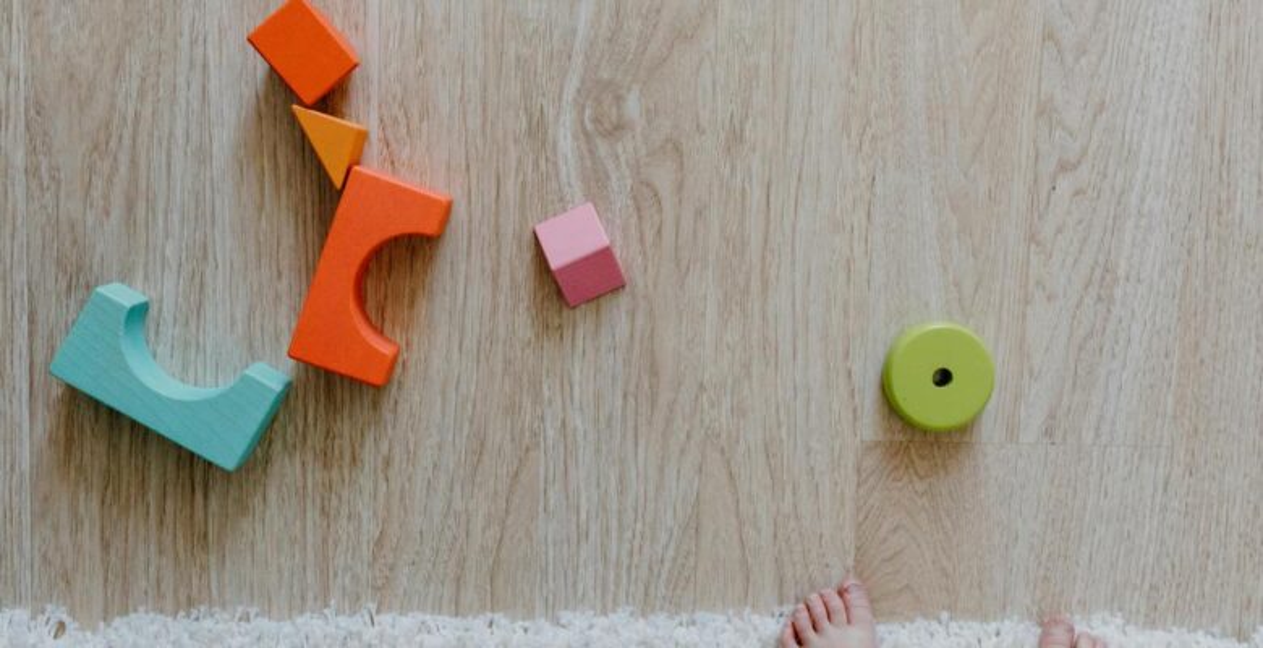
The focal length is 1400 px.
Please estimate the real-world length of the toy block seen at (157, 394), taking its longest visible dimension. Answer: Roughly 10.5 centimeters.
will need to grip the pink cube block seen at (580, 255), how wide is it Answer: About 3.1 centimeters.
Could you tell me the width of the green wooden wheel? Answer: Best guess: 5.6 centimeters.
